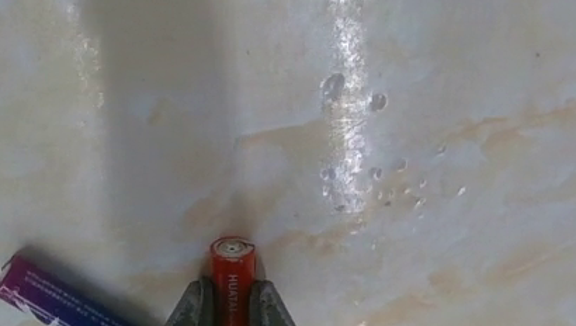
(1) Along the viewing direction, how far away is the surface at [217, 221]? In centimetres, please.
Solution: 14.1
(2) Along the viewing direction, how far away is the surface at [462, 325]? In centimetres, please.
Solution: 16.4
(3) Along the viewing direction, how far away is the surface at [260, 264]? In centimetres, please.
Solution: 14.7
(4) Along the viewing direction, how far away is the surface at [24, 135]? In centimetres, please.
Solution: 12.6
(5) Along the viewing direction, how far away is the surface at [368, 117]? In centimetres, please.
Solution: 13.6
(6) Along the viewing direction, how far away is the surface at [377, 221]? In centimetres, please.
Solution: 14.7
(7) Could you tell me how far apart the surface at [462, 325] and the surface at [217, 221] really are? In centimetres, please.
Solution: 7.4
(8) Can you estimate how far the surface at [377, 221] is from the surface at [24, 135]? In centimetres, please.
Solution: 8.2
